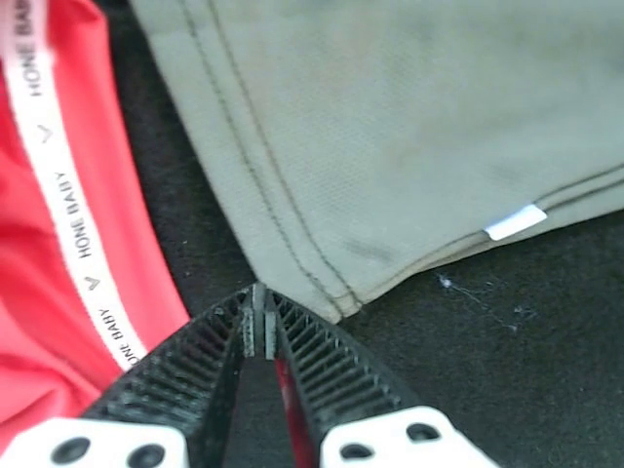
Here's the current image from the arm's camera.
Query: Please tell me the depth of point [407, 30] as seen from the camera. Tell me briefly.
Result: Looks like 0.126 meters.
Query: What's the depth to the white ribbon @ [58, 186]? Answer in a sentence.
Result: Its depth is about 0.132 meters.
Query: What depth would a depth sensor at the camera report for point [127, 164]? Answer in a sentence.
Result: It's about 0.133 meters away.
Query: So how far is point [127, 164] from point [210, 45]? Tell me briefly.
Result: Roughly 0.043 meters.
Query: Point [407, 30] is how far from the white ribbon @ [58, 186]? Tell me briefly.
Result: 0.111 meters
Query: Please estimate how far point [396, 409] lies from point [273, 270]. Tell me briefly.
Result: Looks like 0.063 meters.
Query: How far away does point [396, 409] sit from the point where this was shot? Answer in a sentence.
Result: I'd estimate 0.090 meters.
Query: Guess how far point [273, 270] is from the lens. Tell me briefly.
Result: 0.141 meters, roughly.
